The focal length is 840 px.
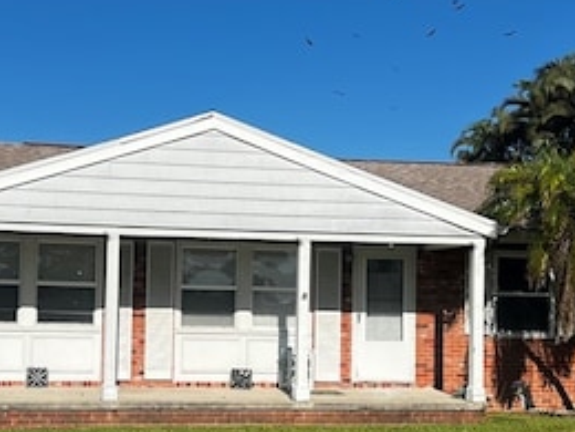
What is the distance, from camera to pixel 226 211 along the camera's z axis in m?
11.9

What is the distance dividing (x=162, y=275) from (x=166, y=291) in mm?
256

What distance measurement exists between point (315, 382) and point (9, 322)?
4.98 meters

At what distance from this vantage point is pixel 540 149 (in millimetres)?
14164

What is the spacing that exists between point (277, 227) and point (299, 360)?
1898 millimetres

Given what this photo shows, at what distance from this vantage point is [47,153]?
1575cm

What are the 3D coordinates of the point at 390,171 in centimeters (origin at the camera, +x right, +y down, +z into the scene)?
(199, -84, 1714)

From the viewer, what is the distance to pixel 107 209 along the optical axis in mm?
11439

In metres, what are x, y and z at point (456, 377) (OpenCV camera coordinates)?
(2.72, 2.65, 13.89)

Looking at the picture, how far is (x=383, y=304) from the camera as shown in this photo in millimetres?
14173

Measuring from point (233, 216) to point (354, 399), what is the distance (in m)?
3.28

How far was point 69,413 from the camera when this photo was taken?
10650mm

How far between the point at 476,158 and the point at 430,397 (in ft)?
110

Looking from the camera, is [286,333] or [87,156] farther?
[286,333]

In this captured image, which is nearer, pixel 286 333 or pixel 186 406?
pixel 186 406

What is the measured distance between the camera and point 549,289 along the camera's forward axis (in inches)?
552

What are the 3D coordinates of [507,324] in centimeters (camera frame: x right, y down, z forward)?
(356, 180, 1417)

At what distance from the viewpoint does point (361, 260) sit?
14010mm

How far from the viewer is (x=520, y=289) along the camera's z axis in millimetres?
14315

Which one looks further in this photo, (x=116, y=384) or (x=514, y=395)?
(x=514, y=395)

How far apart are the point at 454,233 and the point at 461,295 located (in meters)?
1.97
